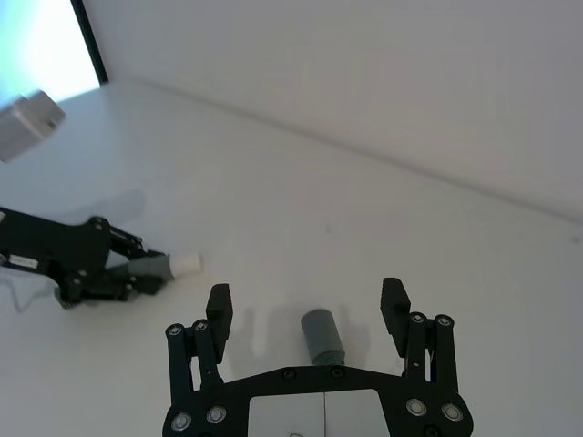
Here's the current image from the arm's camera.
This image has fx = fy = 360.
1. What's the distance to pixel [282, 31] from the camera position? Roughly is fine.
It's about 0.49 m away.
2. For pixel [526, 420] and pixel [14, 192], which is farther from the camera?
pixel [14, 192]
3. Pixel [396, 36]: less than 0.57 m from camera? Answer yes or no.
yes
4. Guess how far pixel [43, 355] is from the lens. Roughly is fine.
The camera is 0.33 m from pixel [43, 355].
